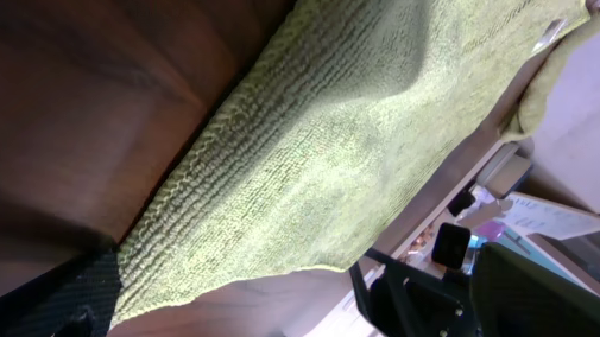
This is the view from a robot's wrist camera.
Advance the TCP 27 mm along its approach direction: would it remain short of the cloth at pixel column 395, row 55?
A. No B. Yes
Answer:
B.
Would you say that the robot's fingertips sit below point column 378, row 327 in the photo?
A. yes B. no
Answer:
B.
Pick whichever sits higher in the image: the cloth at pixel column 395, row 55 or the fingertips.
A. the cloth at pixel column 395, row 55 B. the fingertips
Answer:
A.
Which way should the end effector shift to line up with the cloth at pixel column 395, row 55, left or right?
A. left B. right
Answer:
B.
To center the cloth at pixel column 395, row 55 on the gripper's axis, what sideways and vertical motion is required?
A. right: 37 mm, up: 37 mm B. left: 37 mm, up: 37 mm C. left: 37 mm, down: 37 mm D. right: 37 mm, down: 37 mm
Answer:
A.
